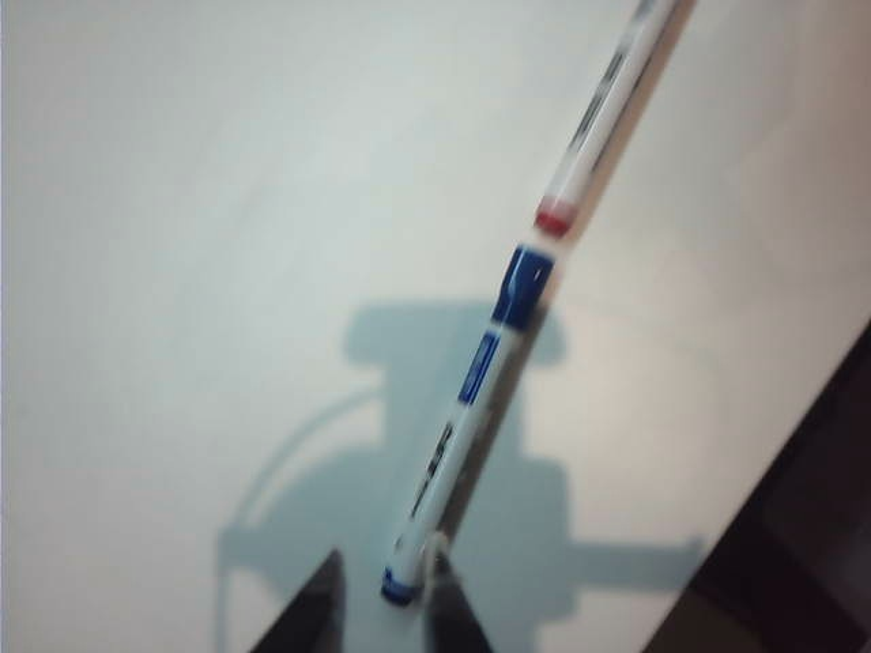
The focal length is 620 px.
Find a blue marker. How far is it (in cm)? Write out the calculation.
Pixel: (531, 265)
Opposite edges: (392, 601), (537, 251)
Apparent size = sqrt((537 - 392)^2 + (601 - 251)^2) = 379 px
Actual size ≈ 14.4 cm
Depth = focal length * actual size / apparent size = 620 * 14.4 / 379 = 23.6 cm
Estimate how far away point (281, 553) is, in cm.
25.8
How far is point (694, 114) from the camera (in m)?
0.237
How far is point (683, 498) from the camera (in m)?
0.231
